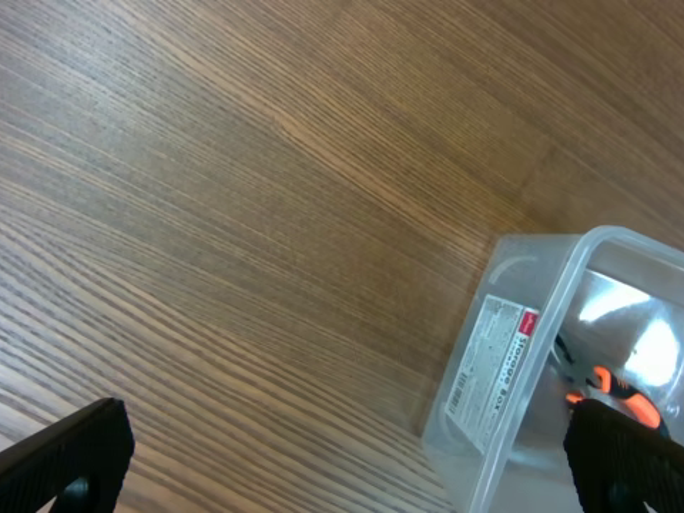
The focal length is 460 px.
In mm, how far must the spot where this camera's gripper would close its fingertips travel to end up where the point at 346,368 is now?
214

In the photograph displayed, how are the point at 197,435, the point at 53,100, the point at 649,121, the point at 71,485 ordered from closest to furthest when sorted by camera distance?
the point at 71,485 → the point at 53,100 → the point at 197,435 → the point at 649,121

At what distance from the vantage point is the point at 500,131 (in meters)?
0.307

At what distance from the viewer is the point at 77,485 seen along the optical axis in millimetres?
80

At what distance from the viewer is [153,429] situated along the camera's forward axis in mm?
286

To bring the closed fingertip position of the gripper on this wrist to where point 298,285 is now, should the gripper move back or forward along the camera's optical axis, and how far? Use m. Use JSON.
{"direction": "forward", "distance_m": 0.197}

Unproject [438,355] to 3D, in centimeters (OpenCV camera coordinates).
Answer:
(6.6, 6.8, 31.7)

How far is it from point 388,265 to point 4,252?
0.727ft

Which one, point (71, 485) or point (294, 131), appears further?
point (294, 131)

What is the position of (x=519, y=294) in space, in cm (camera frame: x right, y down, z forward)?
(9.9, 2.1, 25.7)

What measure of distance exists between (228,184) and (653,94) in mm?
306

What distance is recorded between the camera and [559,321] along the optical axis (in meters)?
0.216

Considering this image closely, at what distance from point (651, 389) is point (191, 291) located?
0.354m

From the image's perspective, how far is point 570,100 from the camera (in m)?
0.314

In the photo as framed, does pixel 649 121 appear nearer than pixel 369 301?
No

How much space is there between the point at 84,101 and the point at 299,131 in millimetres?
120

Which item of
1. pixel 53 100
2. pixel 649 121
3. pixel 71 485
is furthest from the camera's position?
pixel 649 121

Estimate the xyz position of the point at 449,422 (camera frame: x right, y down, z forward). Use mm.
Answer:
(63, 98, 270)

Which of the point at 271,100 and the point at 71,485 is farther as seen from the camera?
the point at 271,100

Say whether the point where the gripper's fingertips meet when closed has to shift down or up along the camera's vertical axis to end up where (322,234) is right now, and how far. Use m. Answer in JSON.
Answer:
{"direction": "up", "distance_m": 0.048}

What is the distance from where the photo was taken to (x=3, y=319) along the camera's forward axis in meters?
0.262

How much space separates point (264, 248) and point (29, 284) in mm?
132

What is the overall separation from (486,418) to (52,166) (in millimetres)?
267

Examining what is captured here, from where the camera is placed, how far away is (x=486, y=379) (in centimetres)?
24.2

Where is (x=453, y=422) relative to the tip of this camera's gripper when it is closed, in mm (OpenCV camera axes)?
(63, 61, 167)

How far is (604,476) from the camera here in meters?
0.081

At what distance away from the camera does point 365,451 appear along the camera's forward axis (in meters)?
0.315
